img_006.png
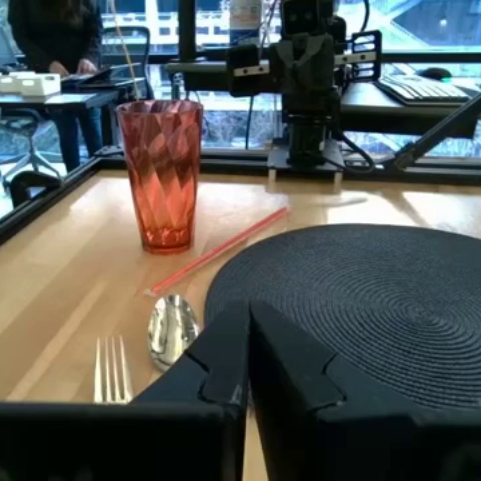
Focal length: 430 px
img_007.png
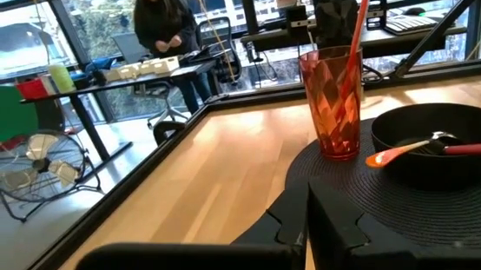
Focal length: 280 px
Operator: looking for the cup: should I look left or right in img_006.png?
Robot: left
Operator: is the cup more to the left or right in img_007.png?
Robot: right
